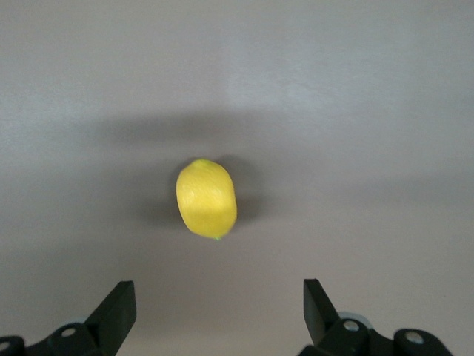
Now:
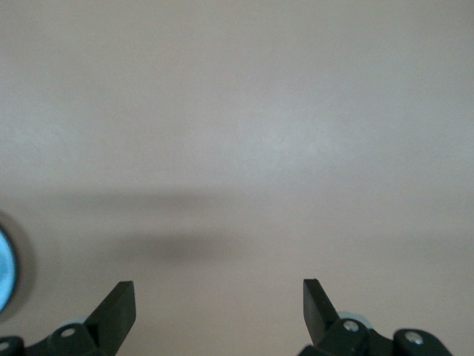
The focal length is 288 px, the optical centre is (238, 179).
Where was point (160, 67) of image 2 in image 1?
[61, 110]
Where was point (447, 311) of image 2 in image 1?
out of view
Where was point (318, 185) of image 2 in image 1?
[287, 243]
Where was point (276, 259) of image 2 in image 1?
[242, 328]
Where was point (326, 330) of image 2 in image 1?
on the gripper
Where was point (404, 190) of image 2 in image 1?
[399, 242]
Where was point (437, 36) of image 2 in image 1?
[454, 24]
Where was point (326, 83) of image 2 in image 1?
[289, 111]
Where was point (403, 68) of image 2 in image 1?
[401, 78]
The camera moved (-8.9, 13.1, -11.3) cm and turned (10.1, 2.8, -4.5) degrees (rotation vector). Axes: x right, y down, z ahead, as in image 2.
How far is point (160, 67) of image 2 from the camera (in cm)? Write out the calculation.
Same point in image 1: (61, 110)
Lens distortion: small
Without the rotation = (61, 110) rotated by (-10.1, -2.8, 4.5) degrees = (51, 147)
Disparity in x = 51 - 160 = -109 px
Pixels from centre = 51 - 238 = -187 px
Depth = (focal length * move right - pixels from centre * move ahead) / disparity = (288 * (-8.9) - (-187) * (-11.3)) / (-109) = (-2563.2 - 2113.1) / (-109) = -4676.3 / (-109) = 42.9 cm
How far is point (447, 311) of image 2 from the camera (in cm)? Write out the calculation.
Same point in image 1: out of view, so can't triangulate
Estimated depth ≈ 45.5 cm
